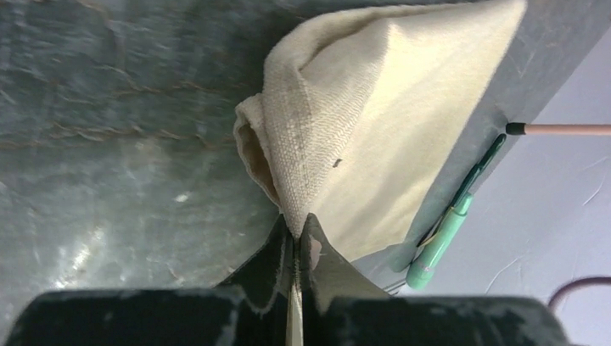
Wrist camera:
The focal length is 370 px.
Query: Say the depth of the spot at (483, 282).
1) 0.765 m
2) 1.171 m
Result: 1) 0.765 m
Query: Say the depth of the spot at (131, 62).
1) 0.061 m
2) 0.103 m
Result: 2) 0.103 m
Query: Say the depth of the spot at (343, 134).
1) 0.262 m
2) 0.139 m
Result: 2) 0.139 m
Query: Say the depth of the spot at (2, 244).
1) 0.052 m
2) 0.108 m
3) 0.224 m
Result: 2) 0.108 m
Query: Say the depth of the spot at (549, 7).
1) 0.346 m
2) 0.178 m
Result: 1) 0.346 m
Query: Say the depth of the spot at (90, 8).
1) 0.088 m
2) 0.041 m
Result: 1) 0.088 m
